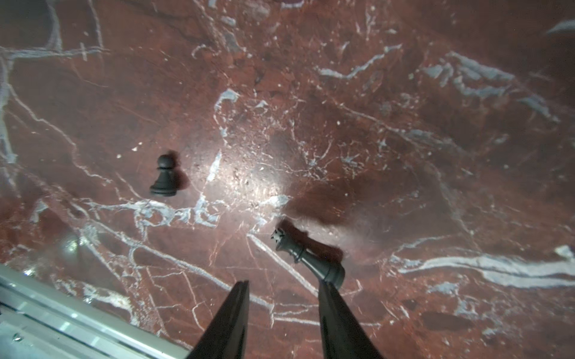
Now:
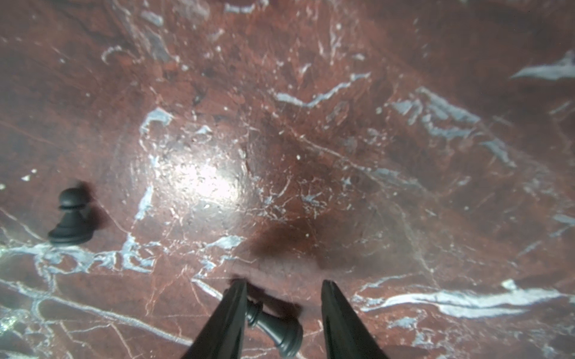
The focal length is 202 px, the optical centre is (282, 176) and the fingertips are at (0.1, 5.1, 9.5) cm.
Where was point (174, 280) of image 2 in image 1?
[232, 235]
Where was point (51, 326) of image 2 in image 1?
[140, 271]
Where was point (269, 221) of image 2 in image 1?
[313, 181]
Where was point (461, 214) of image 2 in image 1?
[501, 172]
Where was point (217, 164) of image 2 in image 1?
[271, 132]
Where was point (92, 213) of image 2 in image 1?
[176, 176]
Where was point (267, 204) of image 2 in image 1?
[311, 165]
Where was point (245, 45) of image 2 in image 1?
[296, 32]
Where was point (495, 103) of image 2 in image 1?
[530, 60]
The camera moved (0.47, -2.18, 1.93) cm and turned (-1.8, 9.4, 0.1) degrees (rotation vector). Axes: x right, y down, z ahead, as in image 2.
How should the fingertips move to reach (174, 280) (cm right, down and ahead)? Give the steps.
In image 1: (232, 235)
Lens distortion: small
Corrected for the turn = (232, 235) rotated by (1.8, -9.4, -0.1) degrees = (196, 231)
Shift in y = 231 - 280 = -49 px
Pixels from centre = 231 - 176 = 55 px
Depth = (focal length * move down - pixels from centre * move ahead) / shift = (202 * (-2.18) - 55 * 1.93) / (-49) = (-440.36 - 106.15) / (-49) = -546.51 / (-49) = 11.2 cm
Right of the camera: about -6.0 cm
Down from the camera: about 5.3 cm
Offset = (right, down, depth) - fingertips = (-6.0, 5.3, 11.2) - (0.1, 5.1, 9.5) = (-6.1, 0.2, 1.7) cm
Between the fingers? no
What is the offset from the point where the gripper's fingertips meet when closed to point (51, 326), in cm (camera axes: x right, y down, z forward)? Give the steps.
In image 1: (140, 271)
Lens distortion: small
Corrected for the turn = (140, 271) rotated by (1.8, -9.4, -0.1) degrees = (87, 277)
Shift in y = 277 - 326 = -49 px
Pixels from centre = 277 - 176 = 101 px
Depth = (focal length * move down - pixels from centre * move ahead) / shift = (202 * (-2.18) - 101 * 1.93) / (-49) = (-440.36 - 194.93) / (-49) = -635.29 / (-49) = 13.0 cm
Right of the camera: about -14.9 cm
Down from the camera: about 9.0 cm
Offset = (right, down, depth) - fingertips = (-14.9, 9.0, 13.0) - (0.1, 5.1, 9.5) = (-15.0, 3.9, 3.5) cm
Between the fingers? no
